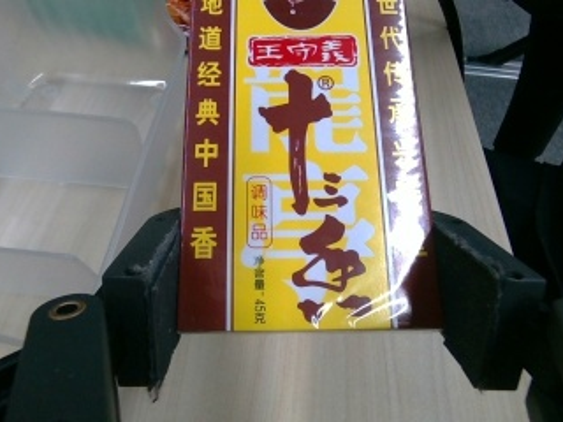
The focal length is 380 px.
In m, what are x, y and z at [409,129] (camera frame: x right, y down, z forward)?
(0.028, -0.018, 0.085)

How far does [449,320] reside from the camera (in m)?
0.076

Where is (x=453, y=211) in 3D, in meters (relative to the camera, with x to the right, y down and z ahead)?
(0.113, 0.001, 0.256)

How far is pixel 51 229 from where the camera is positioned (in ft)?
0.766

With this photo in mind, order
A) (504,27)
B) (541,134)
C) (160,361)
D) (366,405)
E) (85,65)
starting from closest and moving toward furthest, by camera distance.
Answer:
(160,361) → (366,405) → (85,65) → (541,134) → (504,27)

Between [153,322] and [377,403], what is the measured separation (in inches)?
6.42

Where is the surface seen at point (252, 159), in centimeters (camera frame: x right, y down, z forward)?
(-0.6, -1.1, 8.1)

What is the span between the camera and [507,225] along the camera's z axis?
33.7cm

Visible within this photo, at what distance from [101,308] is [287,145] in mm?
48

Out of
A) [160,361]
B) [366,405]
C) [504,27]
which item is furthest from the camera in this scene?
[504,27]

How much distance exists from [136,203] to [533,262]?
12.12 inches

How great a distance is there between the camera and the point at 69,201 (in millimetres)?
245

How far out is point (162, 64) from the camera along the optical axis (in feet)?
1.067

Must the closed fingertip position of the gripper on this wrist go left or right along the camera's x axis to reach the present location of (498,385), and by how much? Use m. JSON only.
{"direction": "right", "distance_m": 0.032}

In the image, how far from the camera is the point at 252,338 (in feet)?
0.670

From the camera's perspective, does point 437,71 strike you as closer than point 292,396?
No

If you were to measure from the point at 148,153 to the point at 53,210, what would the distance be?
0.084 metres

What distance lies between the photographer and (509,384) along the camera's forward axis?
0.222 feet

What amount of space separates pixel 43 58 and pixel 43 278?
8.93 inches

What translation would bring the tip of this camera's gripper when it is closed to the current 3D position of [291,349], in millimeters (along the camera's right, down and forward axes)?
(-1, 66, 89)

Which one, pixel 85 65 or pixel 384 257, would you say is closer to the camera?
pixel 384 257

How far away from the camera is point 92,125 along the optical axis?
0.208 m

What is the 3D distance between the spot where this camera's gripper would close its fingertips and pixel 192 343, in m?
0.120

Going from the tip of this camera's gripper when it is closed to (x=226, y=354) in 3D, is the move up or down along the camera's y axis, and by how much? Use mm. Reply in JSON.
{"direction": "down", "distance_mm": 68}

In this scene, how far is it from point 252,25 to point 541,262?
12.68 inches

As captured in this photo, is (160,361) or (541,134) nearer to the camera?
(160,361)

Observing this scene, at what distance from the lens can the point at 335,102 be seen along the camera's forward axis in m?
0.086
